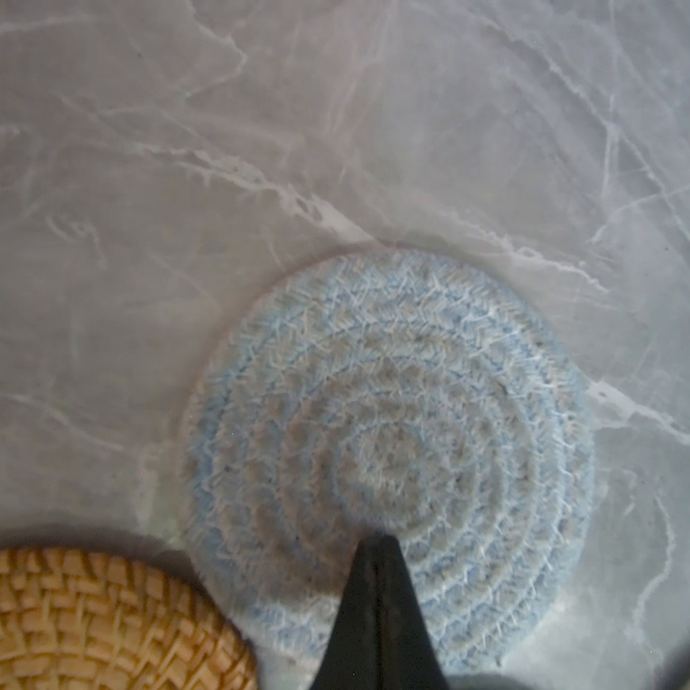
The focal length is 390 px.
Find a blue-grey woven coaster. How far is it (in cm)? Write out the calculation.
Position in the image: (387, 430)
Edge pixels: (181, 453), (594, 465)
Size in the image = √((594 − 181)² + (465 − 453)²) = 413 px
True size ≈ 11.1 cm
Depth = focal length × true size / size in the image = 390 × 11.1 / 413 = 10.5 cm
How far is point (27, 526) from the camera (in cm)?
9.4
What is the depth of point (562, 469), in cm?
10.6
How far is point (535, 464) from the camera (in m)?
0.104
